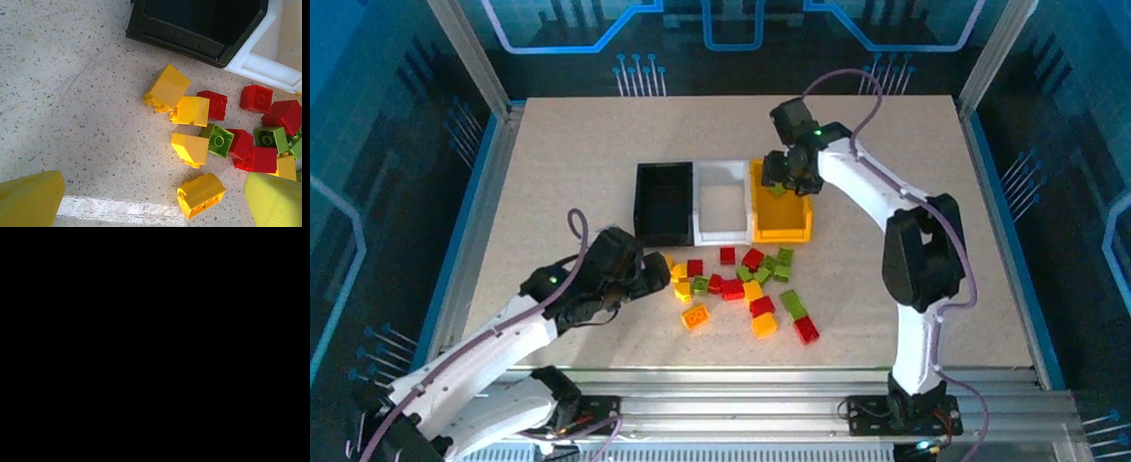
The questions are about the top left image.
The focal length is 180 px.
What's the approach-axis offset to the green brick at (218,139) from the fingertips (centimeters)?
11.7 cm.
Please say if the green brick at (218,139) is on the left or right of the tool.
Right.
